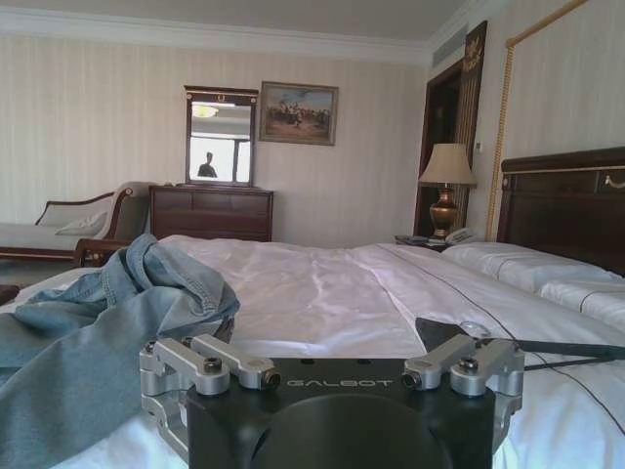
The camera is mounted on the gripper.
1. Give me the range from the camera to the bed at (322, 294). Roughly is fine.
Roughly 123 centimeters.
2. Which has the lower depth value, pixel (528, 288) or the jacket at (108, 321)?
It's the jacket at (108, 321).
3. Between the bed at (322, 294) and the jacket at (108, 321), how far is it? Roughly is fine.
Best guess: 70 centimeters.
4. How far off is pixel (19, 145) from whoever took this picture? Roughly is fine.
I'd say 392 centimeters.
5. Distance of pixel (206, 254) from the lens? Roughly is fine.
Approximately 170 centimeters.
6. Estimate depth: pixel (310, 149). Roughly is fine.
412 centimeters.
